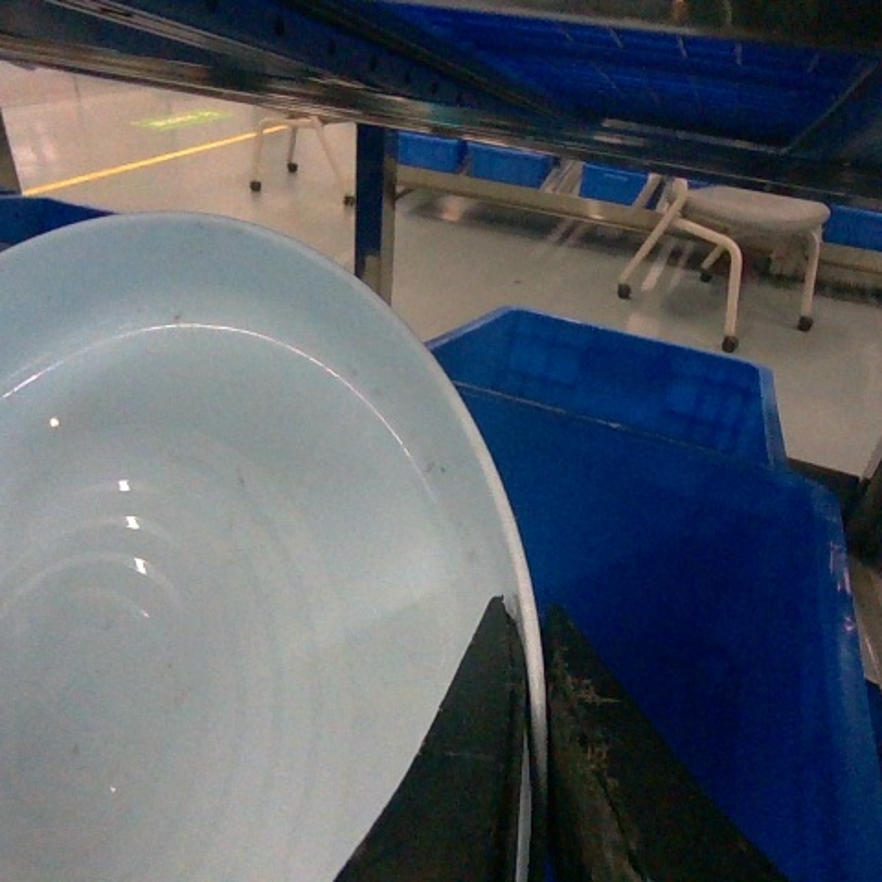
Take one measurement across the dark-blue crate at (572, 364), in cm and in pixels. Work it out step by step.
Physical size ≈ 32.6 cm
Edge pixels: (453, 332), (778, 419)
Size in the image = sqrt((778 - 453)^2 + (419 - 332)^2) = 336 px
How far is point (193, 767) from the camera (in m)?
0.119
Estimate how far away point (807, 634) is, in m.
0.354
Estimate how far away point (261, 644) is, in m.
0.123
